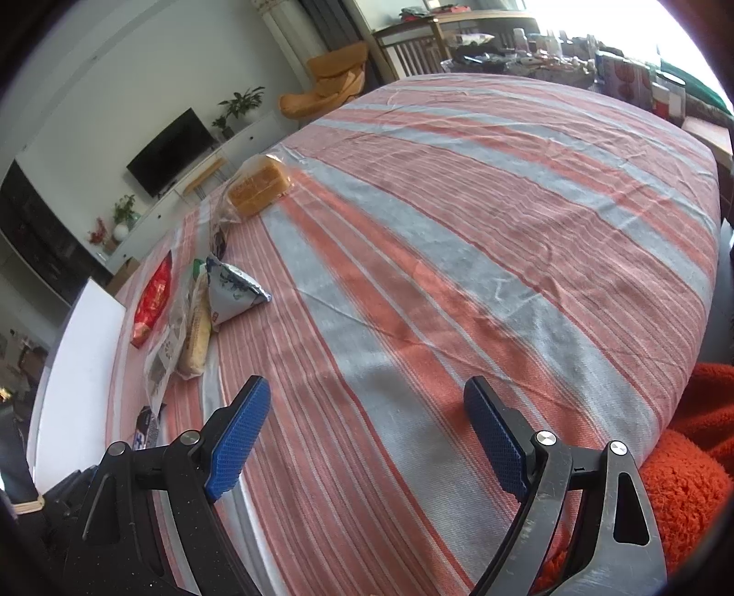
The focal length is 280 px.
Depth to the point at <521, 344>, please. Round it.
11 centimetres
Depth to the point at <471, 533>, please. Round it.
7 centimetres
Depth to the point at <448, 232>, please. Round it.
17 centimetres
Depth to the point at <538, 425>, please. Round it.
9 centimetres
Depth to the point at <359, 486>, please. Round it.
10 centimetres
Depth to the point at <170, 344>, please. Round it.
18 centimetres
